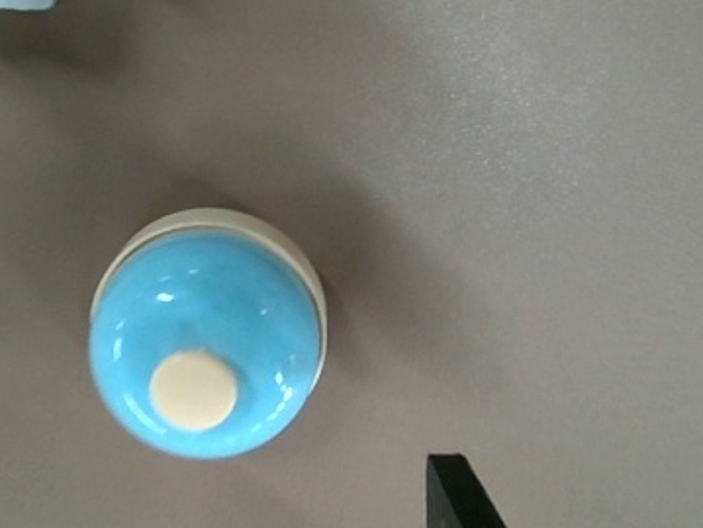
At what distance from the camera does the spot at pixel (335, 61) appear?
Along the camera's viewing axis, the spot at pixel (335, 61) is 191 mm out.
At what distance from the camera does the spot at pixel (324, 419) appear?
Along the camera's viewing axis, the spot at pixel (324, 419) is 222 mm out.
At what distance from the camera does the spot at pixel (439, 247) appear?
Along the camera's viewing axis, the spot at pixel (439, 247) is 208 mm out.
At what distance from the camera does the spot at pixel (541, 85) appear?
Along the camera's viewing axis, the spot at pixel (541, 85) is 196 mm out.
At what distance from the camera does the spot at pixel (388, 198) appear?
Along the camera's viewing axis, the spot at pixel (388, 198) is 203 mm out.
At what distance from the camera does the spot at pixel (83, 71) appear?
Along the camera's viewing axis, the spot at pixel (83, 71) is 187 mm out.
